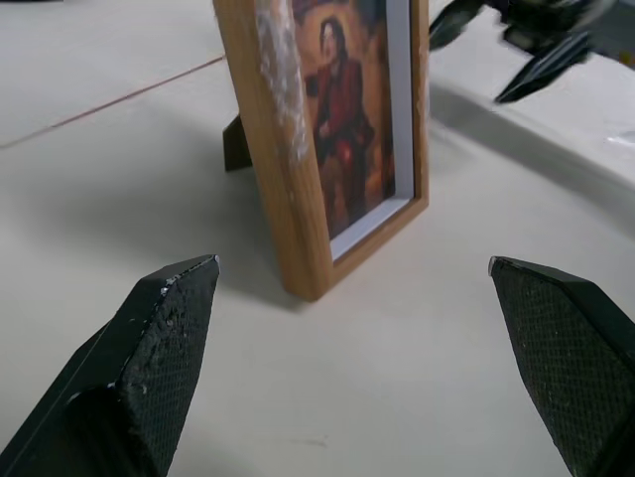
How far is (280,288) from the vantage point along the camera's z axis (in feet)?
0.667

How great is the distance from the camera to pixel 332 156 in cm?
20.5

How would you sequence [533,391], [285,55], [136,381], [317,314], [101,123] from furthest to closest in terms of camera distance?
1. [101,123]
2. [317,314]
3. [285,55]
4. [533,391]
5. [136,381]

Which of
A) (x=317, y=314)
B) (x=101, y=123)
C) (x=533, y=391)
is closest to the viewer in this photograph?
(x=533, y=391)

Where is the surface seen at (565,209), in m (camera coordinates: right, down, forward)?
(0.191, -0.024, 0.299)

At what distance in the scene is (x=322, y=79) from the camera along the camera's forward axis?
18.8 centimetres

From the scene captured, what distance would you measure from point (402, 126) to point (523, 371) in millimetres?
180

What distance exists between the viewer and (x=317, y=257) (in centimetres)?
18.9

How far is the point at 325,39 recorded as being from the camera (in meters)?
0.183

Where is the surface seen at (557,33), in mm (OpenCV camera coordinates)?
(161, -139, 259)

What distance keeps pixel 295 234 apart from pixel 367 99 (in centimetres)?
9.1

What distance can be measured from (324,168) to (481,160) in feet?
0.583

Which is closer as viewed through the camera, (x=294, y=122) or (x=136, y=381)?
(x=136, y=381)

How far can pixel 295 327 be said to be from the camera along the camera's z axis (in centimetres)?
19.0

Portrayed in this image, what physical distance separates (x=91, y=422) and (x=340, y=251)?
0.163 metres

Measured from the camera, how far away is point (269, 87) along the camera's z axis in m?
0.149

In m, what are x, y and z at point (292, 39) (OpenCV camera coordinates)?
(-0.010, -0.078, 0.150)

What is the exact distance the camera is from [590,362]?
65 mm

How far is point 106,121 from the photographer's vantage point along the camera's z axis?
273 millimetres

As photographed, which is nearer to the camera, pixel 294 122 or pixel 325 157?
pixel 294 122

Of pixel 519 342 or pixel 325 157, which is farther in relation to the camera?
pixel 325 157

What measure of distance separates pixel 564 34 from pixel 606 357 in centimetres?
27.8
